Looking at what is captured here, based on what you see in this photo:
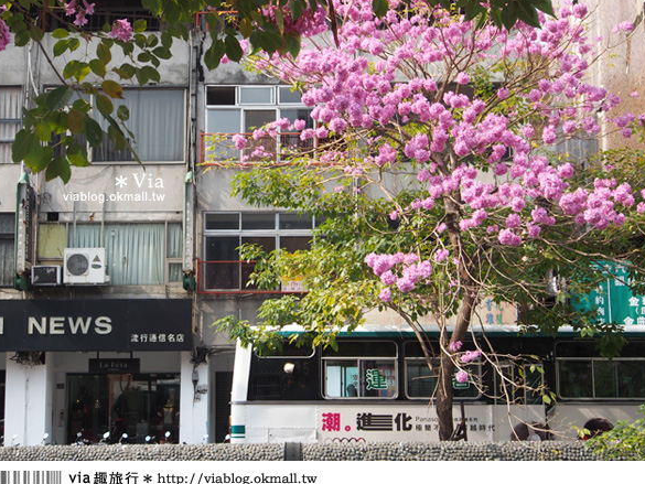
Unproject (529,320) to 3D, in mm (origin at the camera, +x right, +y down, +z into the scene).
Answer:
(2797, 1056, 10488)

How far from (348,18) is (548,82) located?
249cm

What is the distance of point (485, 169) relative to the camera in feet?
33.5

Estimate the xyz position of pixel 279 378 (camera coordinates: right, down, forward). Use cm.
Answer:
(-64, 204, 1166)

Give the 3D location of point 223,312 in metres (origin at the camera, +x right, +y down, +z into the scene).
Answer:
(-2.00, 1.43, 15.75)

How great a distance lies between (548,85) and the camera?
903 centimetres

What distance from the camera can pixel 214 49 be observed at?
462 centimetres

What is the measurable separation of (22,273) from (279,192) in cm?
743

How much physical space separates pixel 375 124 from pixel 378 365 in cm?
377

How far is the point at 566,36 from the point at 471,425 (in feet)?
18.5

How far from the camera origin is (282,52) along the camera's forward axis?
4746mm

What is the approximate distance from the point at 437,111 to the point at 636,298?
25.7ft

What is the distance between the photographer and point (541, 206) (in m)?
9.07

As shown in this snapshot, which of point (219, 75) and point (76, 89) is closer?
point (76, 89)

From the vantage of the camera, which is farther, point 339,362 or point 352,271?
point 339,362

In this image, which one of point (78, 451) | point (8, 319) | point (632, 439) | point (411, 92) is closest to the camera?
point (632, 439)

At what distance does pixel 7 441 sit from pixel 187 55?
836 centimetres

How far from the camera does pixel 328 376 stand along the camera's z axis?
1154 centimetres

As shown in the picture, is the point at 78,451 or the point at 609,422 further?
the point at 609,422

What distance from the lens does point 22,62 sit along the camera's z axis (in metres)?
15.8

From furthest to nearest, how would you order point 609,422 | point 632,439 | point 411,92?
1. point 609,422
2. point 411,92
3. point 632,439

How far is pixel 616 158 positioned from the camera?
13207 millimetres

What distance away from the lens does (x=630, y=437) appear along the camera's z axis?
20.6 ft
